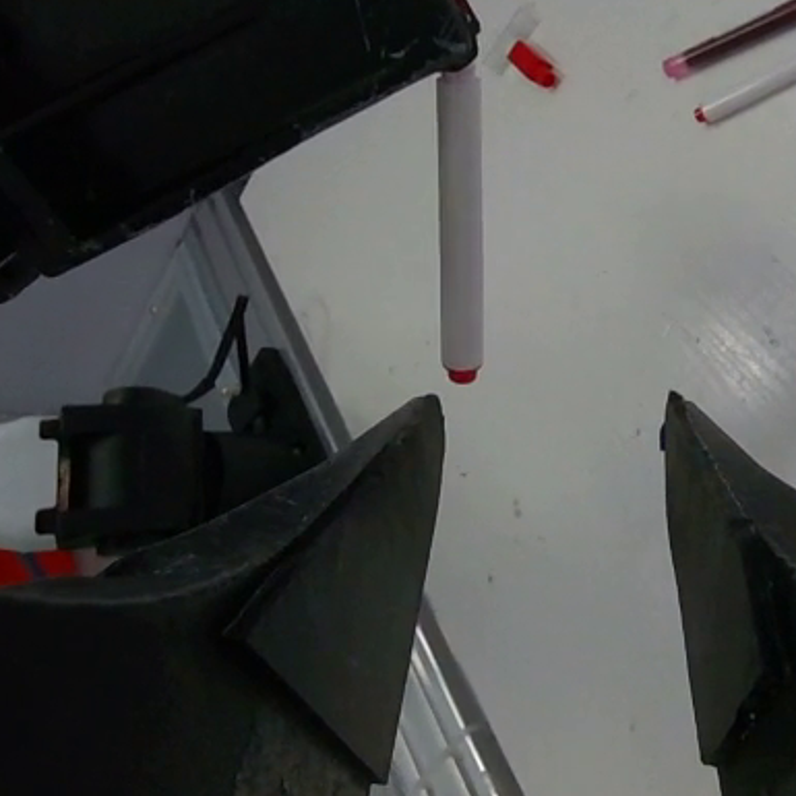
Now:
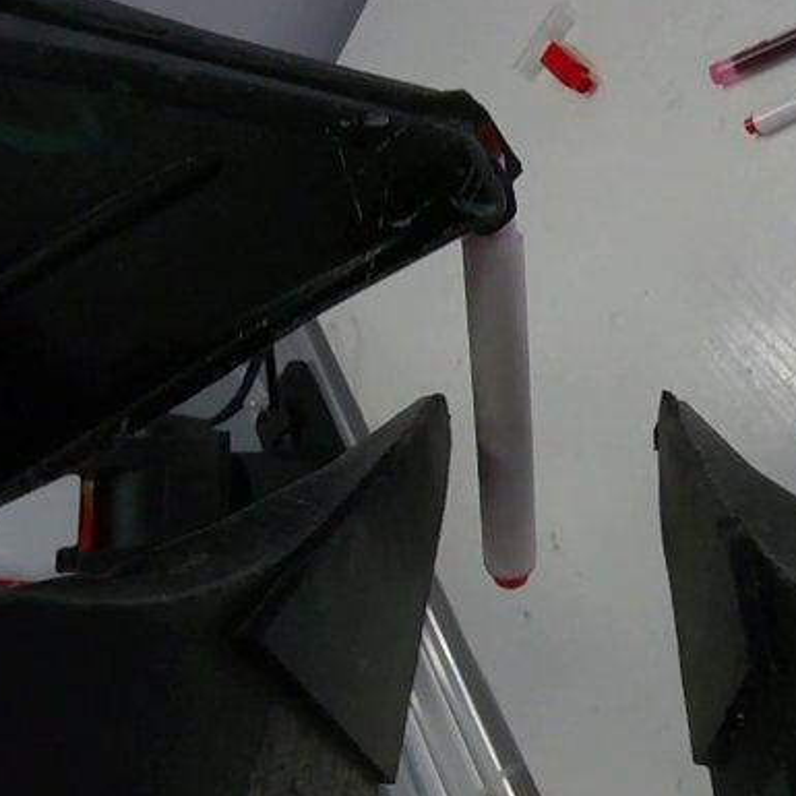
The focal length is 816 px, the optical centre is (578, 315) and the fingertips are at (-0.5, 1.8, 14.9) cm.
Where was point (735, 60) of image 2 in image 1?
[686, 56]
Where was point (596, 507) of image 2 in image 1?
[557, 473]
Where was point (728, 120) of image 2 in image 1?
[680, 111]
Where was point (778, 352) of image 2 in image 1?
[723, 321]
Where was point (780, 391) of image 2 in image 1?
[725, 357]
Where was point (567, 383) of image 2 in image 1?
[529, 350]
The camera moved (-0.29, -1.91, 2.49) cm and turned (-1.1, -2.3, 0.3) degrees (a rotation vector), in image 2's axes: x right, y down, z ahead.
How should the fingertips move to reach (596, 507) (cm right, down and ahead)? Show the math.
Same point in image 1: (557, 473)
Lens distortion: small
With the camera's turn undone = (557, 473) rotated by (1.1, 2.3, -0.3) degrees = (591, 457)
Disparity in y = 457 − 507 = -50 px
Pixels from centre = 457 − 315 = 142 px
Depth = (focal length × move down − pixels from centre × move ahead) ÷ disparity = (816 × (-1.91) − 142 × 2.49) ÷ (-50) = (-1558.56 − 353.58) ÷ (-50) = -1912.14 ÷ (-50) = 38.2 cm
Right of the camera = (x − centre x) × depth ÷ focal length = (596 − 578) × 38.2 ÷ 816 = 0.8 cm
Down from the camera = (y − centre y) × depth ÷ focal length = (507 − 315) × 38.2 ÷ 816 = 9.0 cm
Offset = (right, down, depth) − fingertips = (0.8, 9.0, 38.2) − (-0.5, 1.8, 14.9) = (1.3, 7.2, 23.3) cm
Would the fingertips close on that exact spot? no
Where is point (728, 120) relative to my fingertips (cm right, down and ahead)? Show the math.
Same point in image 1: (680, 111)
Lens distortion: small
With the camera's turn undone = (680, 111) rotated by (1.1, 2.3, -0.3) degrees = (713, 92)
Disparity in y = 92 − 120 = -28 px
Pixels from centre = 92 − 315 = -223 px
Depth = (focal length × move down − pixels from centre × move ahead) ÷ disparity = (816 × (-1.91) − (-223) × 2.49) ÷ (-28) = (-1558.56 − (-555.27)) ÷ (-28) = -1003.29 ÷ (-28) = 35.8 cm
Right of the camera = (x − centre x) × depth ÷ focal length = (728 − 578) × 35.8 ÷ 816 = 6.6 cm
Down from the camera = (y − centre y) × depth ÷ focal length = (120 − 315) × 35.8 ÷ 816 = -8.6 cm
Offset = (right, down, depth) − fingertips = (6.6, -8.6, 35.8) − (-0.5, 1.8, 14.9) = (7.1, -10.4, 20.9) cm
Would the fingertips close on that exact spot? no
